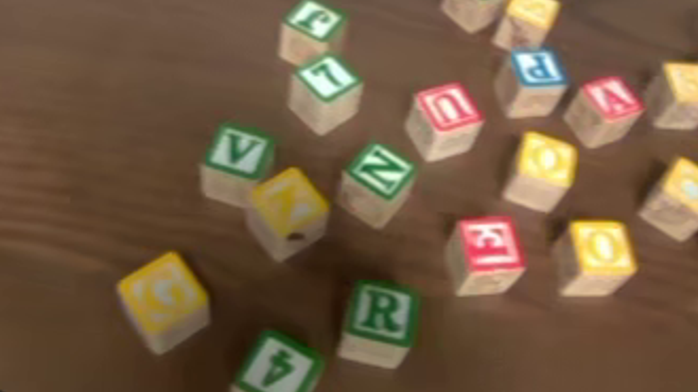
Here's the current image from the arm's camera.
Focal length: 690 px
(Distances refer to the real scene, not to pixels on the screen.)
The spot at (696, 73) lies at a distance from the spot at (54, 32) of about 40.2 cm.
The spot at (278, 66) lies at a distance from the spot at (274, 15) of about 4.4 cm.
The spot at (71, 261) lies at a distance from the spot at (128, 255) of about 2.8 cm.
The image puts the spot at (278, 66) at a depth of 43.0 cm.
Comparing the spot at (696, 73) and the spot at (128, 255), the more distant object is the spot at (696, 73).
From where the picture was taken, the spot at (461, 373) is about 34.2 cm away.
